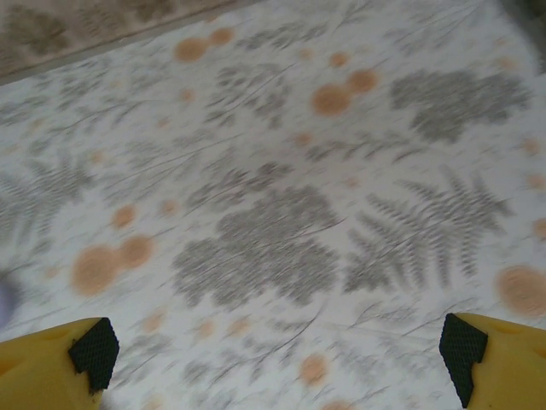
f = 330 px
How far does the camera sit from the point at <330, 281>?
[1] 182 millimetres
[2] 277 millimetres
2
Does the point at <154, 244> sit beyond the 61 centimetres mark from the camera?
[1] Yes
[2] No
2
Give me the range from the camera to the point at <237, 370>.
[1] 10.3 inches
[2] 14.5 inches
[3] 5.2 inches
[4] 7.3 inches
1
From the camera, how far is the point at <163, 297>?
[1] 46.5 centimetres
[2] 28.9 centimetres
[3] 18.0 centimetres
2
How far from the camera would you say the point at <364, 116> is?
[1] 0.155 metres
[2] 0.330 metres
2
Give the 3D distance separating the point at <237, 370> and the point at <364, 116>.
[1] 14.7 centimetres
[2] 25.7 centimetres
2
